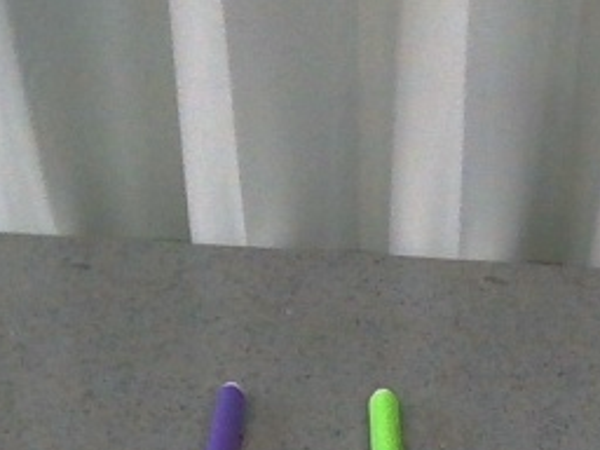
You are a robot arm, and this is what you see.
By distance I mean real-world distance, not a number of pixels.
The direct distance between the spot at (x=183, y=432) and the spot at (x=542, y=408) works out to 196 mm.
The depth of the spot at (x=594, y=59) is 612 mm.
When the spot at (x=448, y=78) and the spot at (x=183, y=432) are compared by distance to the camera, the closer is the spot at (x=183, y=432).
Relative to the camera, the spot at (x=408, y=144) sits at a depth of 635 mm.
